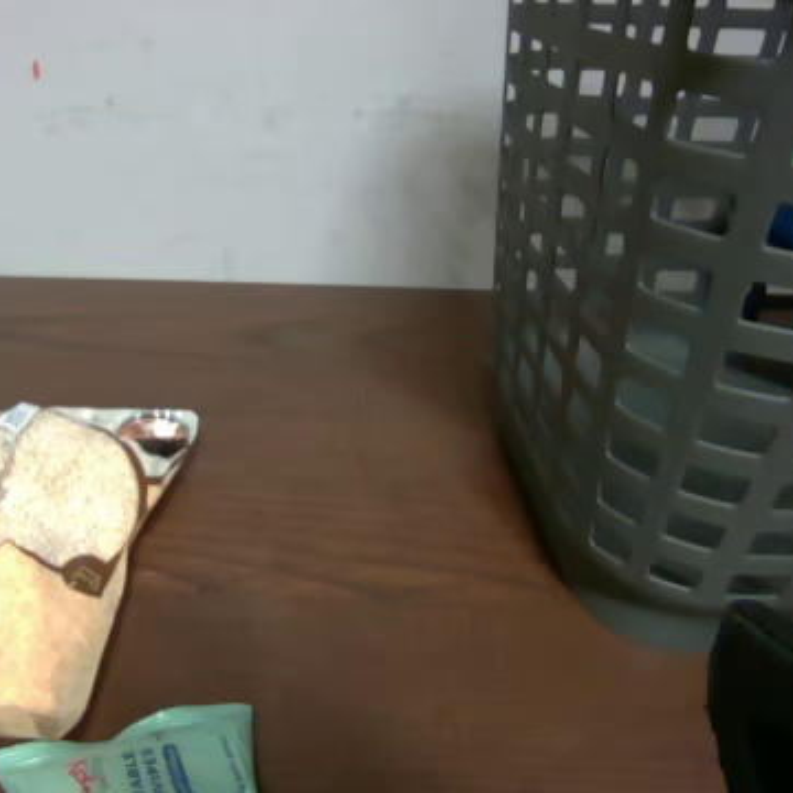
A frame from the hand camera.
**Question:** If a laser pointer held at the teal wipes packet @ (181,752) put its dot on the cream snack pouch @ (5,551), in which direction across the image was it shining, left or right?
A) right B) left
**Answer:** B)

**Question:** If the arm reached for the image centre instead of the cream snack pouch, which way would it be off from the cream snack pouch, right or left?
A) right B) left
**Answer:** A)

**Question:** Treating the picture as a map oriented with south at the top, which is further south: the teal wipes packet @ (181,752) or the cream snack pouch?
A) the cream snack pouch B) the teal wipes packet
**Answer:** A)

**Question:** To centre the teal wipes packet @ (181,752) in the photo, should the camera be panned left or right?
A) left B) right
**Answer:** A)

